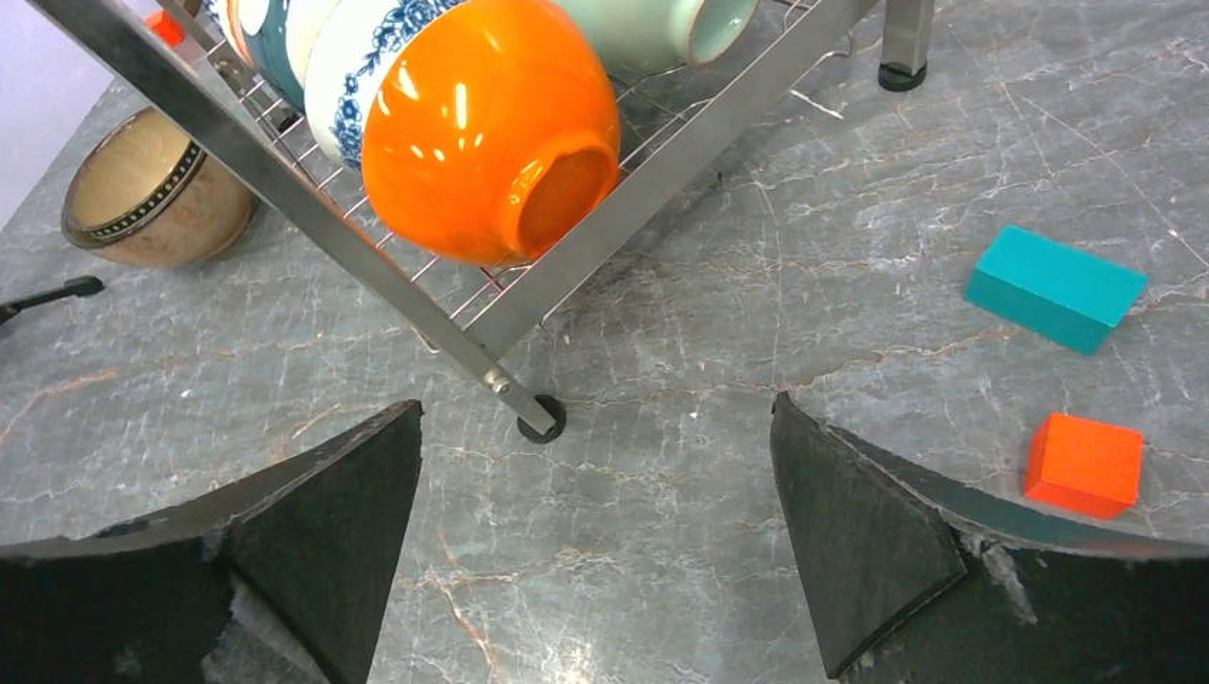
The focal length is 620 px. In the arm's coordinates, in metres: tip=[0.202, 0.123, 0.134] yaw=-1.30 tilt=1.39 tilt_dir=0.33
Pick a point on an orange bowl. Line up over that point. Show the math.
Orange bowl: at (492, 127)
Going straight down, the gripper lands at: (699, 522)
Offset right in the image ≈ -0.039 m
Offset up in the image ≈ 0.114 m
Image right, in the arm's axes = (cos(yaw), sin(yaw)) = (cos(-1.30), sin(-1.30)) = (0.267, -0.964)
Image up, in the arm's axes = (-sin(yaw), cos(yaw)) = (0.964, 0.267)
Move = offset right × image right + offset up × image up = -0.039 × (0.267, -0.964) + 0.114 × (0.964, 0.267) = (0.099, 0.068) m
New position = tip + move = (0.202, 0.123) + (0.099, 0.068) = (0.301, 0.191) m
Length of the move = √(0.099² + 0.068²) = 0.120 m
Lined up already (within 0.02 m)? 0.120 ≥ 0.02, so no
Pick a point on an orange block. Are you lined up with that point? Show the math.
Orange block: at (1085, 455)
Going straight down, the gripper lands at: (699, 522)
Offset right in the image ≈ 0.135 m
Offset up in the image ≈ 0.007 m
Image right, in the arm's axes = (cos(yaw), sin(yaw)) = (cos(-1.30), sin(-1.30)) = (0.267, -0.964)
Image up, in the arm's axes = (-sin(yaw), cos(yaw)) = (0.964, 0.267)
Move = offset right × image right + offset up × image up = 0.135 × (0.267, -0.964) + 0.007 × (0.964, 0.267) = (0.043, -0.128) m
New position = tip + move = (0.202, 0.123) + (0.043, -0.128) = (0.245, -0.005) m
Length of the move = √(0.043² + (-0.128)²) = 0.135 m
Lined up (within 0.02 m)? 0.135 ≥ 0.02, so no
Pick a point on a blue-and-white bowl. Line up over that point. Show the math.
Blue-and-white bowl: at (367, 34)
Going straight down, the gripper lands at: (699, 522)
Offset right in the image ≈ -0.095 m
Offset up in the image ≈ 0.174 m
Image right, in the arm's axes = (cos(yaw), sin(yaw)) = (cos(-1.30), sin(-1.30)) = (0.267, -0.964)
Image up, in the arm's axes = (-sin(yaw), cos(yaw)) = (0.964, 0.267)
Move = offset right × image right + offset up × image up = -0.095 × (0.267, -0.964) + 0.174 × (0.964, 0.267) = (0.142, 0.138) m
New position = tip + move = (0.202, 0.123) + (0.142, 0.138) = (0.344, 0.261) m
Length of the move = √(0.142² + 0.138²) = 0.198 m
Lined up already (within 0.02 m)? 0.198 ≥ 0.02, so no
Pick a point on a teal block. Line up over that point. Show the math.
Teal block: at (1064, 292)
Going straight down, the gripper lands at: (699, 522)
Offset right in the image ≈ 0.146 m
Offset up in the image ≈ 0.067 m
Image right, in the arm's axes = (cos(yaw), sin(yaw)) = (cos(-1.30), sin(-1.30)) = (0.267, -0.964)
Image up, in the arm's axes = (-sin(yaw), cos(yaw)) = (0.964, 0.267)
Move = offset right × image right + offset up × image up = 0.146 × (0.267, -0.964) + 0.067 × (0.964, 0.267) = (0.104, -0.123) m
New position = tip + move = (0.202, 0.123) + (0.104, -0.123) = (0.306, 0.000) m
Length of the move = √(0.104² + (-0.123)²) = 0.161 m
Lined up already (within 0.02 m)? 0.161 ≥ 0.02, so no
